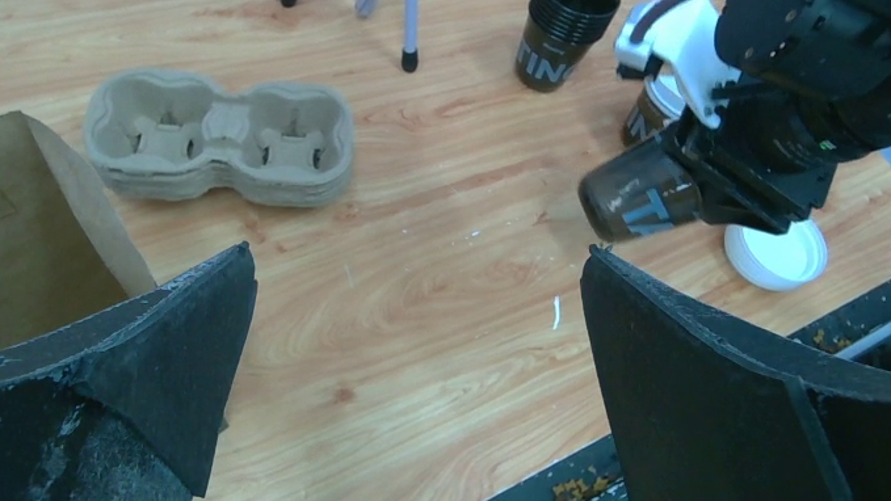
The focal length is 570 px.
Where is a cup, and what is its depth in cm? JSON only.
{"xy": [578, 28], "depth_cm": 58.2}
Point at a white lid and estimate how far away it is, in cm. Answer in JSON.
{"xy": [778, 261], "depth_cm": 56.9}
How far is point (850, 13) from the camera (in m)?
0.224
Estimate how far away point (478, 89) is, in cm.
66.4
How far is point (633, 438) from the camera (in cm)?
11.4
